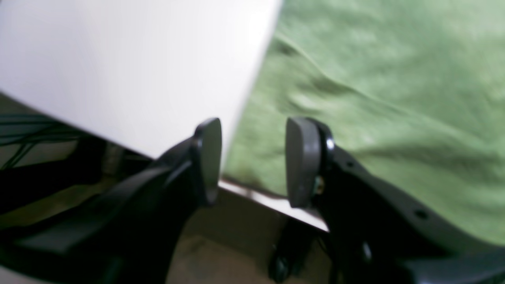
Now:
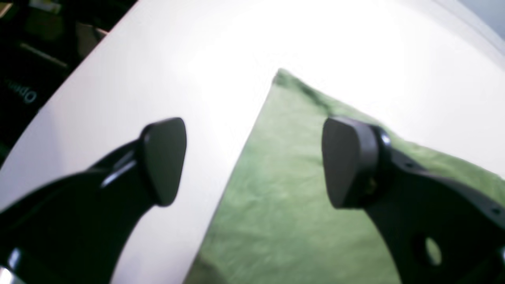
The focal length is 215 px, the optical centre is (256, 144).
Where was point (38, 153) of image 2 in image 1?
out of view
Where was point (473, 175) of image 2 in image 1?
out of view
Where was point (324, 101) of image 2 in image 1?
out of view
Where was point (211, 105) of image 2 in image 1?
out of view
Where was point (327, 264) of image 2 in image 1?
[472, 68]
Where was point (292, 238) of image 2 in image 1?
[421, 26]
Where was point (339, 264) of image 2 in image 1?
[492, 67]
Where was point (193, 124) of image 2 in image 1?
out of view
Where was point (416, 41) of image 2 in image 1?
out of view
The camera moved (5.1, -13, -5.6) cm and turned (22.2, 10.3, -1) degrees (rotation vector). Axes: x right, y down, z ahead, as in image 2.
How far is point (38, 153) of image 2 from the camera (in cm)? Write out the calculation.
Match in image 1: out of view, so can't triangulate
Depth by eye ≈ 24.7 cm
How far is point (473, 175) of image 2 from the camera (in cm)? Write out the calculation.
Match in image 1: out of view, so can't triangulate
Depth by eye ≈ 32.4 cm
